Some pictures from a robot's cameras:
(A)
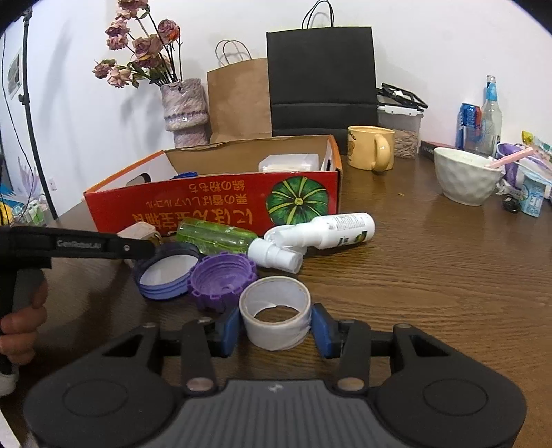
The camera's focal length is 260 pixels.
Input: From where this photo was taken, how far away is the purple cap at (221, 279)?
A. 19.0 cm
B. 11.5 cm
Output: A.
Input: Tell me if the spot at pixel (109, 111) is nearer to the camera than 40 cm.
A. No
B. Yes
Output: A.
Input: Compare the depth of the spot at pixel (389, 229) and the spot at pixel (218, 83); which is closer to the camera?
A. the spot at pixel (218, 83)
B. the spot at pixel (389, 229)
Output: B.
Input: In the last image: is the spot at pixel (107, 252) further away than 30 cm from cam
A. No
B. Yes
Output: A.
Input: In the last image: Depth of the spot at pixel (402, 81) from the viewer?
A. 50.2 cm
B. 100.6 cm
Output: A.
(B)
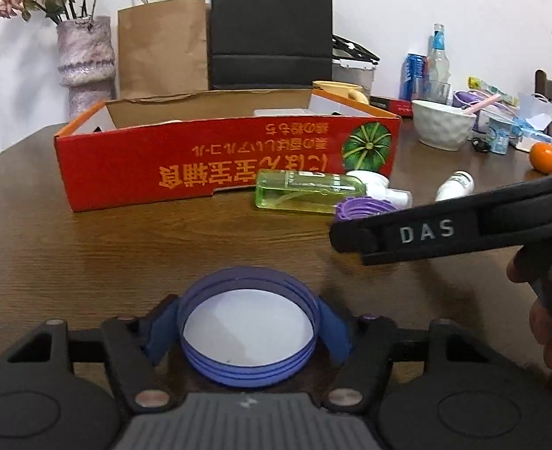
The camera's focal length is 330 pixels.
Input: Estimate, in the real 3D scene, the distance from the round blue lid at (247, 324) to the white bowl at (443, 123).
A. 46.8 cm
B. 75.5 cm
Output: A.
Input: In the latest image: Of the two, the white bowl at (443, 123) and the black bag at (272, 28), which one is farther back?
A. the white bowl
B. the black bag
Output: B.
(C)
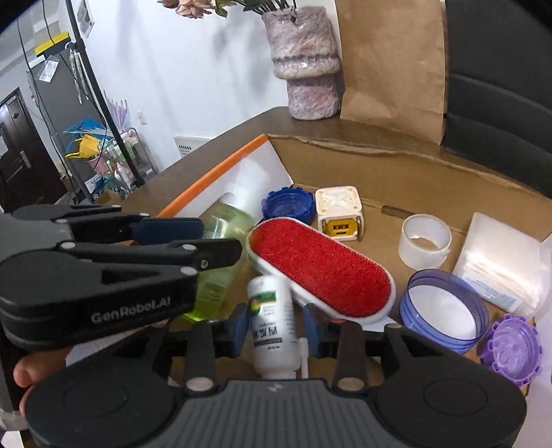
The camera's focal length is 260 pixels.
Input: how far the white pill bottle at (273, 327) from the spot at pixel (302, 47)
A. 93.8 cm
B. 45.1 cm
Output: B.
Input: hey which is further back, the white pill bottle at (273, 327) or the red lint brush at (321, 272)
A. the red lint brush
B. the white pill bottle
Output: A.
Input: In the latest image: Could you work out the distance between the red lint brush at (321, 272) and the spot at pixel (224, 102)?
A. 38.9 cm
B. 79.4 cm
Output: B.
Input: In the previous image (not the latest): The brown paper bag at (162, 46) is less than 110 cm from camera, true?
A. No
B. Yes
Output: B.
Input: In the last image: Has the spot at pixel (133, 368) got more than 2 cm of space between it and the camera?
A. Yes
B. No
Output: A.
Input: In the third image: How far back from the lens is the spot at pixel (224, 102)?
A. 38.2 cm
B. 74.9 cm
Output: B.
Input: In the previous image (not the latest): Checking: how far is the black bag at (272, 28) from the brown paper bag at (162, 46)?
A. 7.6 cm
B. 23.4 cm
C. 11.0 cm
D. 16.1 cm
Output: B.
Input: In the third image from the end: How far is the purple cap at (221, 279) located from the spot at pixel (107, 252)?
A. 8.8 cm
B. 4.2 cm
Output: A.
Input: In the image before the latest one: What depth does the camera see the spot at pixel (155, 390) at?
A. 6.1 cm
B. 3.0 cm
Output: A.
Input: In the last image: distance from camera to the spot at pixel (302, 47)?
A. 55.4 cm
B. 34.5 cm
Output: B.
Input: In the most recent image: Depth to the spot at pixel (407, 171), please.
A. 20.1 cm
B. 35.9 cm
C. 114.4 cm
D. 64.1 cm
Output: A.
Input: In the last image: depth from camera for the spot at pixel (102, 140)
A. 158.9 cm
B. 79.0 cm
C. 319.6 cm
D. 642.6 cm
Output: A.
